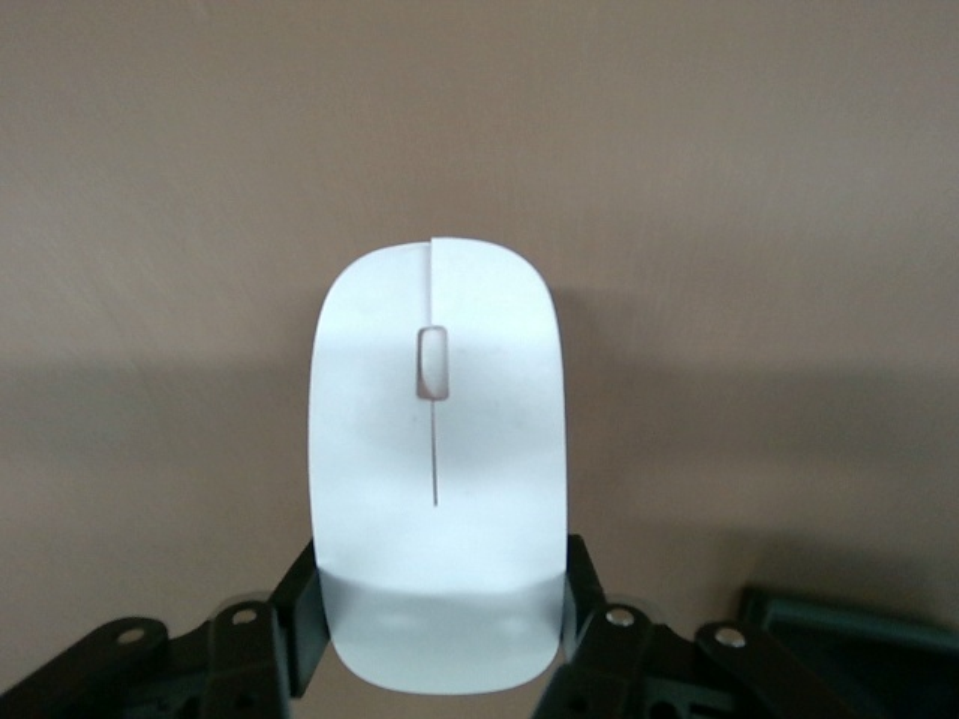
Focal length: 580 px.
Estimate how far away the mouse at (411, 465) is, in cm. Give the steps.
True size ≈ 5.5 cm
Edges: (309, 465), (565, 465)
Size in the image = 565 - 309 = 256 px
Depth = focal length * true size / size in the image = 580 * 5.5 / 256 = 12.5 cm
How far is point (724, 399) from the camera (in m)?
0.189
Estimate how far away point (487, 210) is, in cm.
18.4
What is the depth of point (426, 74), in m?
0.181
